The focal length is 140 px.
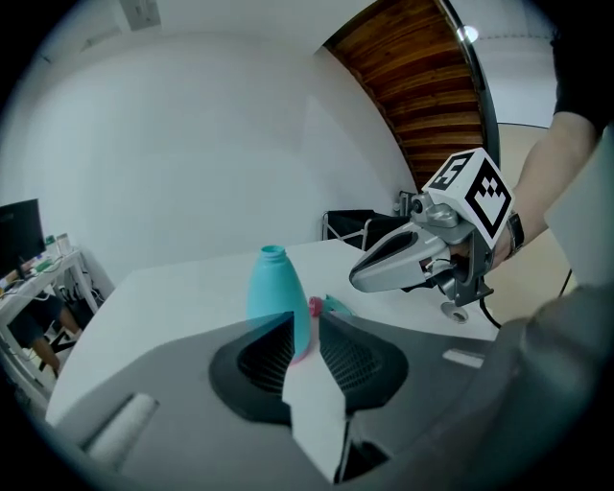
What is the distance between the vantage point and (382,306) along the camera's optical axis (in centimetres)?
24.4

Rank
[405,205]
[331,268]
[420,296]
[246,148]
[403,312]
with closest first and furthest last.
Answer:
[403,312] → [420,296] → [331,268] → [246,148] → [405,205]

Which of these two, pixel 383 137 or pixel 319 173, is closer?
pixel 319 173

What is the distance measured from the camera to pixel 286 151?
1.007 m

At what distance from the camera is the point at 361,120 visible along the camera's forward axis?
123.6 centimetres

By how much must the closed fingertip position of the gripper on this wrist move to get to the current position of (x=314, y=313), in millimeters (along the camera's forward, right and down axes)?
(109, 4, 59)

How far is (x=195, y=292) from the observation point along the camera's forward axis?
0.255m

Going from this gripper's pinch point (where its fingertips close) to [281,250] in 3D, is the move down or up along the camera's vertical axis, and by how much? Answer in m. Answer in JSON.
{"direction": "up", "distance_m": 0.047}

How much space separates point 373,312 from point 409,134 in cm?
241.0

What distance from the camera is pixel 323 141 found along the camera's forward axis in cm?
112.6

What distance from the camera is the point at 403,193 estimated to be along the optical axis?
5.662 ft

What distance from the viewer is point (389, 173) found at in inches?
66.05

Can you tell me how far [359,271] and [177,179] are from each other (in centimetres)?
113.4

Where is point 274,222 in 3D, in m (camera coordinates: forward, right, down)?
(1.137, -0.257, -0.166)

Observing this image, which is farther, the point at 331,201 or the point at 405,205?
the point at 405,205

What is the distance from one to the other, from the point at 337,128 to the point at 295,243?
1175mm

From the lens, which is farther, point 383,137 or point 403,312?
point 383,137

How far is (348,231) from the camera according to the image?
1.089 m

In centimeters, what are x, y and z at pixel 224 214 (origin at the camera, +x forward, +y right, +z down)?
(93.2, -57.9, -20.8)

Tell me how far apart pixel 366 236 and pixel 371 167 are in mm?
1075

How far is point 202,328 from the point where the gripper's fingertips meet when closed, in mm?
204

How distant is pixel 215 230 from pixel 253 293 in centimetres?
101.2

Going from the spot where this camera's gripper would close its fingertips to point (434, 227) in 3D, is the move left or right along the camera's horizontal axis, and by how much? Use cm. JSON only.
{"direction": "right", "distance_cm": 12.2}

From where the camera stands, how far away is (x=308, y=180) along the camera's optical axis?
1172 mm

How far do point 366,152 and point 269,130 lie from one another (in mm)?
1100

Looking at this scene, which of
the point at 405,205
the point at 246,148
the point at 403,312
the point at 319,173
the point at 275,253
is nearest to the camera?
the point at 275,253

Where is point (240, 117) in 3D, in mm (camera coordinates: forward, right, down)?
(761, -463, -881)
